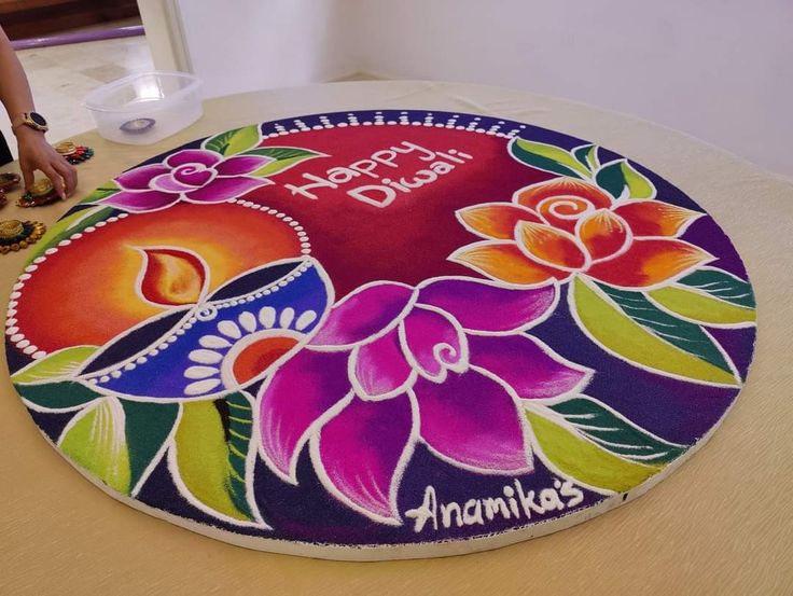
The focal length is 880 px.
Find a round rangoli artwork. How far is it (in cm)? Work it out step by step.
Position in the image: (383, 331)
Opposite edges: (5, 342), (754, 326)
Apparent size = √((754 − 5)² + (342 − 326)²) = 749 px
Physical size ≈ 87.5 cm
Distance from the camera = focal length × physical size ÷ apparent size = 880 × 87.5 ÷ 749 = 102.8 cm
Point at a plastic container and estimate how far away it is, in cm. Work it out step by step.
Position in the image: (145, 107)
Opposite edges: (92, 115), (199, 97)
Apparent size = √((199 − 92)² + (115 − 97)²) = 109 px
Physical size ≈ 19.2 cm
Distance from the camera = focal length × physical size ÷ apparent size = 880 × 19.2 ÷ 109 = 155.0 cm
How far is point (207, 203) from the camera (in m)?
1.296
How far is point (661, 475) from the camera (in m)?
0.875
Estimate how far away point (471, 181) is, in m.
1.323
